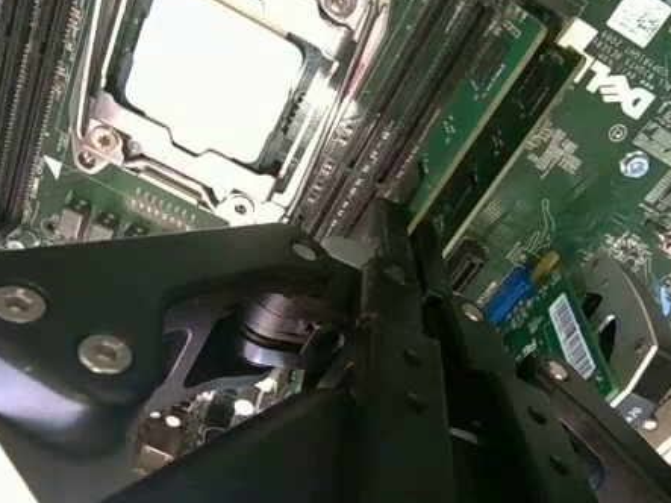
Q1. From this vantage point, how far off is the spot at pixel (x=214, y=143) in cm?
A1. about 18.2 centimetres

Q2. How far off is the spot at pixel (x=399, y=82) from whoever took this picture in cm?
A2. about 17.1 centimetres

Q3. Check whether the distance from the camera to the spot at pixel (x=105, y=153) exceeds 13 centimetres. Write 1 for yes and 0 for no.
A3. 1

